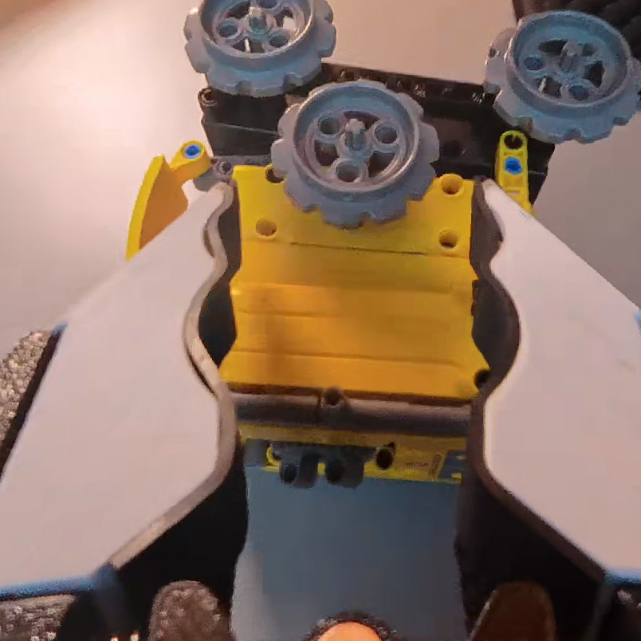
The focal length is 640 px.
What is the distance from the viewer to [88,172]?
0.30 meters

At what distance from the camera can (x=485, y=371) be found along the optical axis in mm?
145

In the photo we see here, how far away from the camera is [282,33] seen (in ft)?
0.53

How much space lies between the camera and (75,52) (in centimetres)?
33.9

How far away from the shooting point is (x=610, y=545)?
6.6cm

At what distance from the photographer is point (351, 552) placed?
0.715 ft

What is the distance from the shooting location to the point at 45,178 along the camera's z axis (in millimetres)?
296

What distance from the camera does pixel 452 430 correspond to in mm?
142

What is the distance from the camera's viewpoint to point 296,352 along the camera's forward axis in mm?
147
